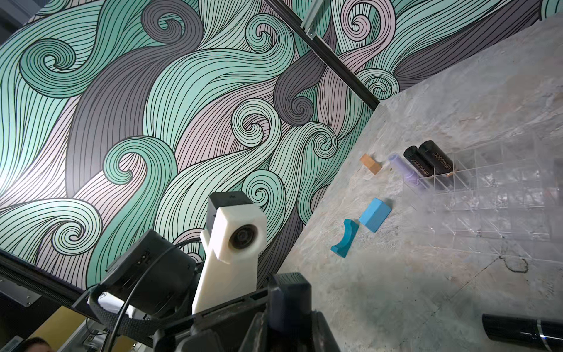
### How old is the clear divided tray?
The photo can't show how old the tray is.

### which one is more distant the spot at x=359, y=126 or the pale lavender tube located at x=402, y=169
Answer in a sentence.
Given the spot at x=359, y=126 and the pale lavender tube located at x=402, y=169, the farther one from the lens is the spot at x=359, y=126.

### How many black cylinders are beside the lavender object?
Two

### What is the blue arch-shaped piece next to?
It is next to a blue rectangular block.

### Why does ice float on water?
Ice floats because it is less dense than liquid water.

